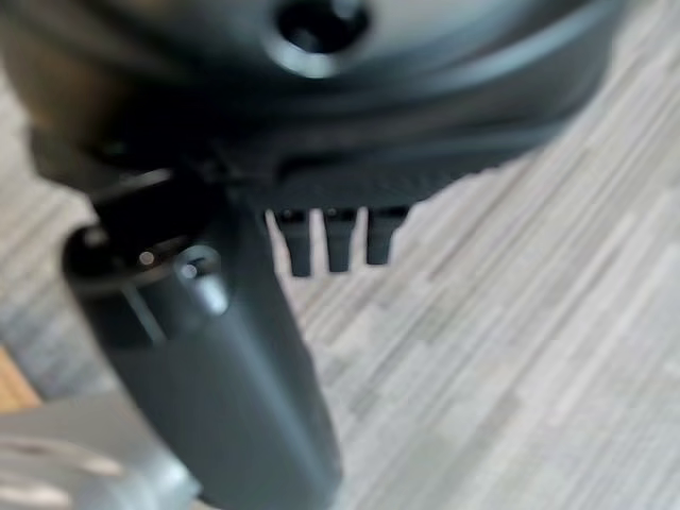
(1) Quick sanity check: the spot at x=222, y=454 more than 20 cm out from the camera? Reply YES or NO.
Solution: NO.
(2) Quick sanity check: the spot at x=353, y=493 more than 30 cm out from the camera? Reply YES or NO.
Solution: YES.
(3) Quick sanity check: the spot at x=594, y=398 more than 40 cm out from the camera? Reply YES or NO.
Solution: YES.
